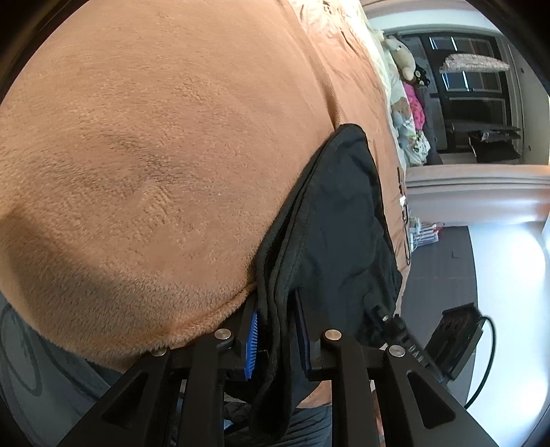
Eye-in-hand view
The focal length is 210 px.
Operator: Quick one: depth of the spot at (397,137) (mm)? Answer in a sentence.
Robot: Seen from the camera, the spot at (397,137) lies at a depth of 1134 millimeters.
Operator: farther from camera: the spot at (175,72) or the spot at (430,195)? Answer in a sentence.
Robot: Measured from the camera, the farther of the spot at (175,72) and the spot at (430,195) is the spot at (430,195).
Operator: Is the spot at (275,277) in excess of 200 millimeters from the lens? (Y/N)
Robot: N.
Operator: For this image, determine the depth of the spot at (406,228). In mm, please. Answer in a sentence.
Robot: The spot at (406,228) lies at roughly 802 millimeters from the camera.
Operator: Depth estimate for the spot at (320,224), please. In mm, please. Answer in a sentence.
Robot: From where the picture was taken, the spot at (320,224) is about 177 millimeters away.
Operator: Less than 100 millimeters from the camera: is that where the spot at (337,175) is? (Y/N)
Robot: N.
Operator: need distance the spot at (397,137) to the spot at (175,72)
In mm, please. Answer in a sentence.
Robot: The estimated distance from the spot at (175,72) to the spot at (397,137) is 1475 millimeters.
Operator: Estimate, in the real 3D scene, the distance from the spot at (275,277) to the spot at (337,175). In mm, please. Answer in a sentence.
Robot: Between the spot at (275,277) and the spot at (337,175), the distance is 143 millimeters.
